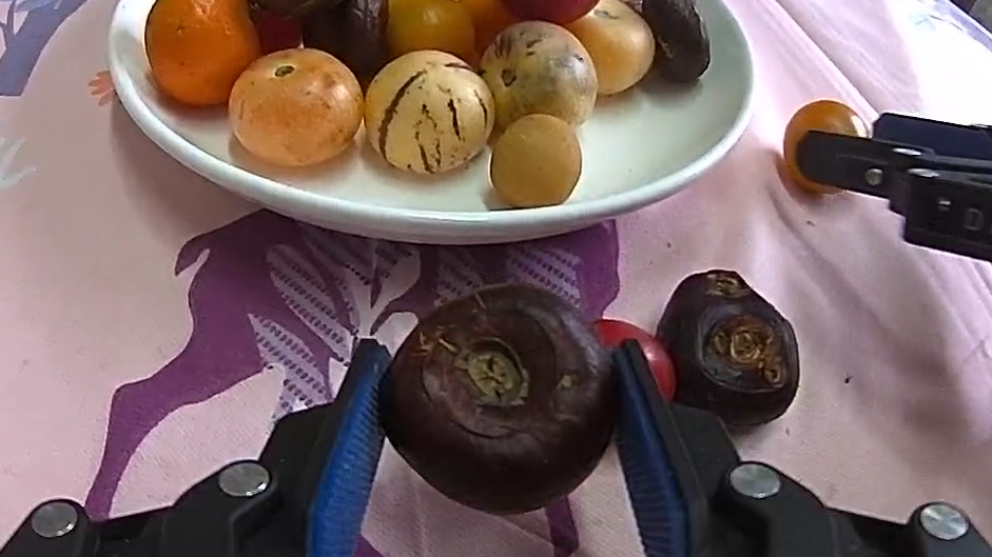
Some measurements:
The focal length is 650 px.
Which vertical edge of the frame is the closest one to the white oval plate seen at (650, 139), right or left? Right.
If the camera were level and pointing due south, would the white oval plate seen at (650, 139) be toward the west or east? West.
